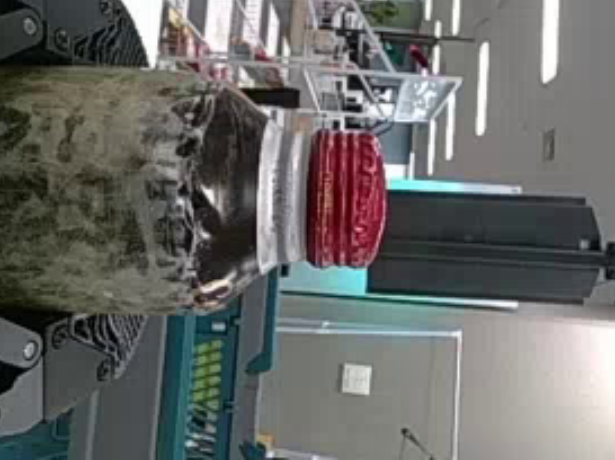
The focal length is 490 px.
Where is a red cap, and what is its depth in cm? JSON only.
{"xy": [348, 167], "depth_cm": 13.9}
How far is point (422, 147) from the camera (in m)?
7.388
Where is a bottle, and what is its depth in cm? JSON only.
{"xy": [125, 195], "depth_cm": 11.6}
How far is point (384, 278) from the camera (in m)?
1.565
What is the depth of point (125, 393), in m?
0.266
